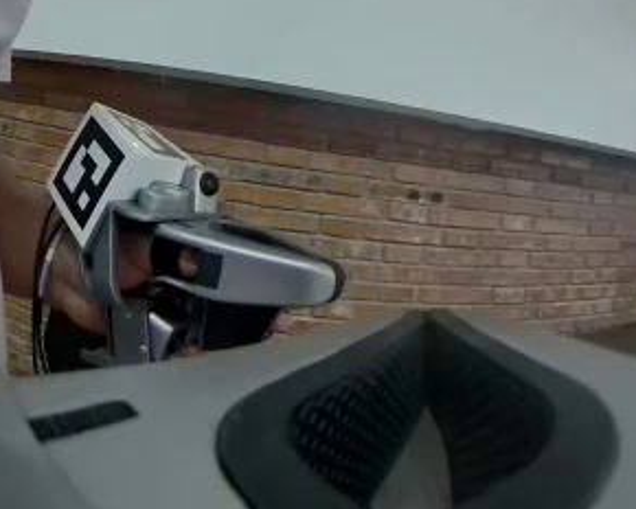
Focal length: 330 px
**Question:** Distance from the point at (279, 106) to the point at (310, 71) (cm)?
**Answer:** 17.7 cm

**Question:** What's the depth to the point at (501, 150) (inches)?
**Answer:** The camera is 34.8 in from the point at (501, 150).

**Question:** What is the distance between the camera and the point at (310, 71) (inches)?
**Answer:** Roughly 29.6 in.

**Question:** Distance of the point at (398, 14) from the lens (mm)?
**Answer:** 707 mm.

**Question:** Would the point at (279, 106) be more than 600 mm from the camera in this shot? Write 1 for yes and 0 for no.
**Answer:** 1

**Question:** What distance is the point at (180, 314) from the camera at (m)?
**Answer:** Estimated at 0.250 m.

